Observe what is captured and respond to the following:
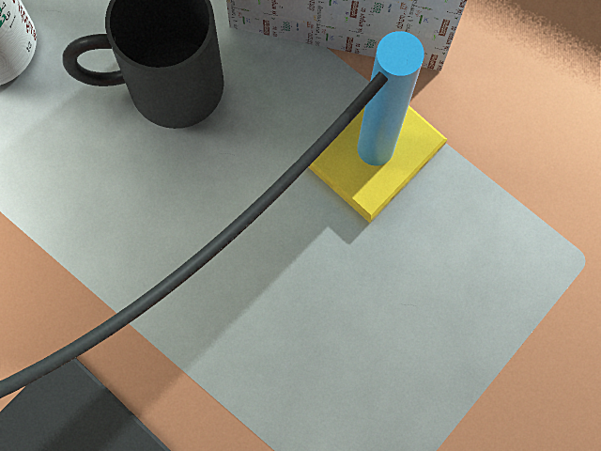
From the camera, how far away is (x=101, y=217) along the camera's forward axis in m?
0.81

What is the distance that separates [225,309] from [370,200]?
128 mm

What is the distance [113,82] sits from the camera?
0.80 metres

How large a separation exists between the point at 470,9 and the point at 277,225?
0.724 feet

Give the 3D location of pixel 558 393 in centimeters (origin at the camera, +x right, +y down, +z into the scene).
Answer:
(17.9, 11.7, 78.4)

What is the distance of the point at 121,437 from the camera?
2.490 ft

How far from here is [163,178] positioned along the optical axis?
81.6 cm

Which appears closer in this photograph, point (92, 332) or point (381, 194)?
point (92, 332)

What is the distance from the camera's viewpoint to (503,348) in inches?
31.14

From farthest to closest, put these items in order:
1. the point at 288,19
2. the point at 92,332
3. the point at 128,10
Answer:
the point at 288,19 → the point at 128,10 → the point at 92,332

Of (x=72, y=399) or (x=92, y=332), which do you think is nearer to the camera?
(x=92, y=332)

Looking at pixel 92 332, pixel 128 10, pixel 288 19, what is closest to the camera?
pixel 92 332

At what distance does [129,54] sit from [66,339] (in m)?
0.21

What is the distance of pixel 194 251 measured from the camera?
80.4 cm

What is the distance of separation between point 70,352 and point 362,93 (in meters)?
0.23

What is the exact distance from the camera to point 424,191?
2.678 feet

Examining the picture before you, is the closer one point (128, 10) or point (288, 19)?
point (128, 10)

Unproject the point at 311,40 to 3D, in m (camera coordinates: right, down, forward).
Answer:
(0.008, -0.137, 0.834)

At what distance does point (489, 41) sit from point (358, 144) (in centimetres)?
13.7

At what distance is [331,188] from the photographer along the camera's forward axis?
813 mm

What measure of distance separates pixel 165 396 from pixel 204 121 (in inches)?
7.93

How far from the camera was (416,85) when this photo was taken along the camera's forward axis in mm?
835

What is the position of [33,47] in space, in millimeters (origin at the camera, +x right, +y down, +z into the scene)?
(-196, -130, 826)
